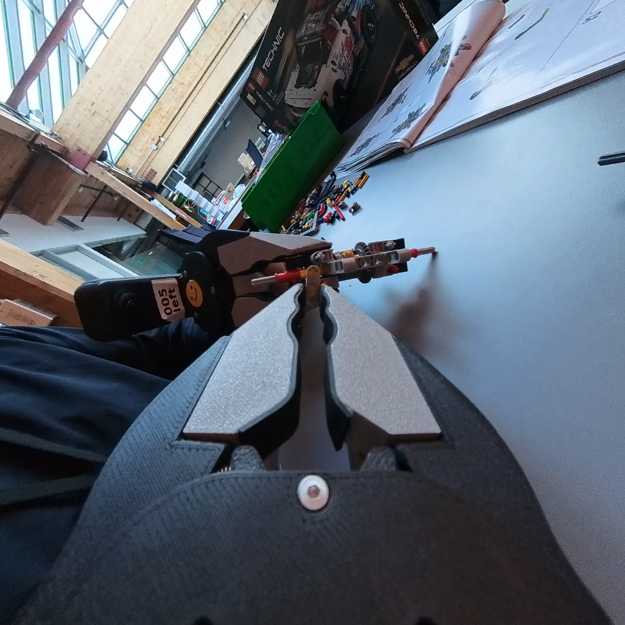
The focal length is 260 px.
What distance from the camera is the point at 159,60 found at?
422.5 cm

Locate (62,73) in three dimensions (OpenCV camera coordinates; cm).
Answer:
(-401.2, -382.4, 420.0)

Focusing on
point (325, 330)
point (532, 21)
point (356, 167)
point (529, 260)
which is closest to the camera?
point (325, 330)

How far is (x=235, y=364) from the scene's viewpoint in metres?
0.084

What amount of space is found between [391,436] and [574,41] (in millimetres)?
321

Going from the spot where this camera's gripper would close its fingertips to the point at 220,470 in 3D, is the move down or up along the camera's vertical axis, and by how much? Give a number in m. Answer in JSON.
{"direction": "down", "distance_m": 0.049}

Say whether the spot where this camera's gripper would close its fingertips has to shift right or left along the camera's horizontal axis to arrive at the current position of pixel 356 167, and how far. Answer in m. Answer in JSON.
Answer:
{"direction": "right", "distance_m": 0.075}

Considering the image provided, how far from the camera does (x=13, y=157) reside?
12.017 ft

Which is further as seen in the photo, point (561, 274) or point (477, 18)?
point (477, 18)

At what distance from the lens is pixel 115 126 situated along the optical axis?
4317 millimetres

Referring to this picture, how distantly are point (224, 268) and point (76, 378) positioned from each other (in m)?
0.253

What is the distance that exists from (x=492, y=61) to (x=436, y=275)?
275 mm

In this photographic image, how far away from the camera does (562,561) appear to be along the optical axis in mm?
45

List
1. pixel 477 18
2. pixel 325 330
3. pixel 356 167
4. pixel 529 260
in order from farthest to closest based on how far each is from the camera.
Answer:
pixel 356 167, pixel 477 18, pixel 529 260, pixel 325 330

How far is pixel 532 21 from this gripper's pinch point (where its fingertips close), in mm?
362

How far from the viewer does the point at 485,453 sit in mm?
60

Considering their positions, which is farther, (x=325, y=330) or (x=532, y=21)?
(x=532, y=21)

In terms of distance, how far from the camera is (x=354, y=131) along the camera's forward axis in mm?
617

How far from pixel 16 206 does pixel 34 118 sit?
1342 mm

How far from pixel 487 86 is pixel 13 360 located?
57.6cm

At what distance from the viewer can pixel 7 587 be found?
0.542ft

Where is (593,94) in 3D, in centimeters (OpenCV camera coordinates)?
(17.7, -13.7, 16.5)

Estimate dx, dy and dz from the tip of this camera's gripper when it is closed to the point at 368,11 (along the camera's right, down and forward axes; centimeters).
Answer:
(9.9, -51.2, 30.6)

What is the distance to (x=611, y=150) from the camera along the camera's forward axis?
0.449 ft

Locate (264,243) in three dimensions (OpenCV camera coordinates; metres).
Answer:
(-0.034, -0.049, 0.188)

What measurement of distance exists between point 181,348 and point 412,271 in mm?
353

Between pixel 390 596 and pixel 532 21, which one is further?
pixel 532 21
